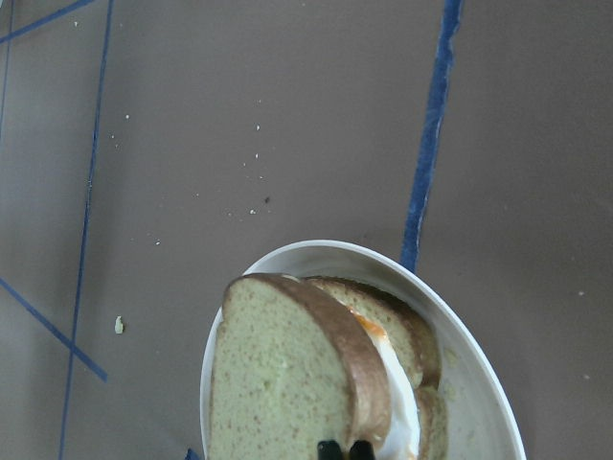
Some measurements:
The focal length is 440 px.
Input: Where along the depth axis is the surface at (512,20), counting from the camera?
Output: approximately 19.4 centimeters
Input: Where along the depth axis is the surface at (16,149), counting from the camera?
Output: approximately 70.0 centimeters
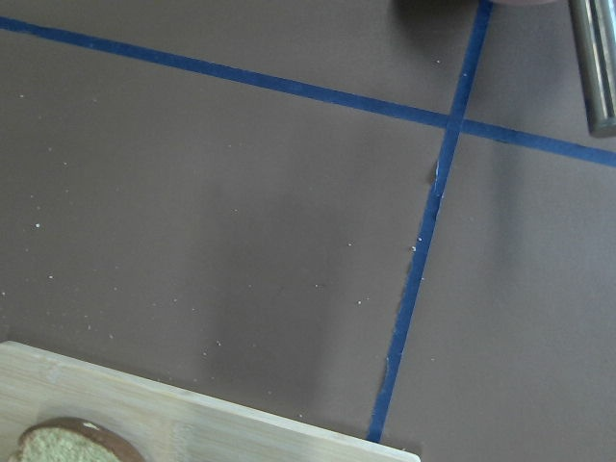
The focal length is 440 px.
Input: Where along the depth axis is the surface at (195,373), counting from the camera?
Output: approximately 34.2 centimeters
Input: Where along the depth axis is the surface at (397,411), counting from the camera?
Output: approximately 32.5 centimeters
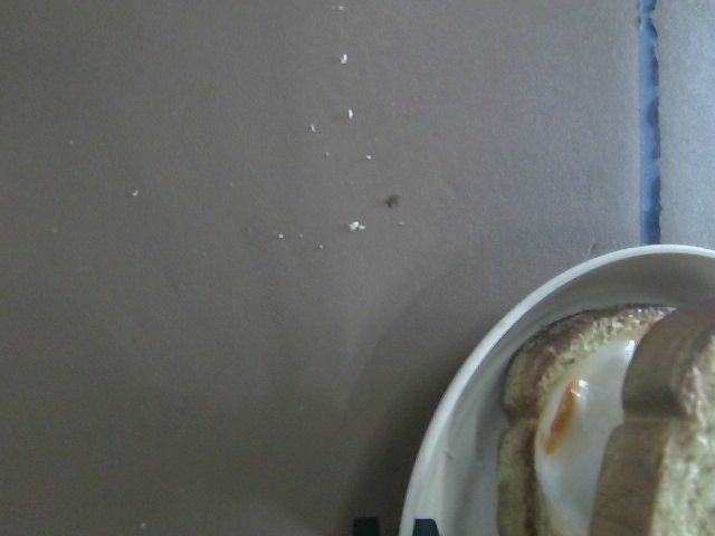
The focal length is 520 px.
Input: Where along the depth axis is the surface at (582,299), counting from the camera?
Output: approximately 18.0 centimeters
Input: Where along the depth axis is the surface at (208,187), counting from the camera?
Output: approximately 16.0 centimeters
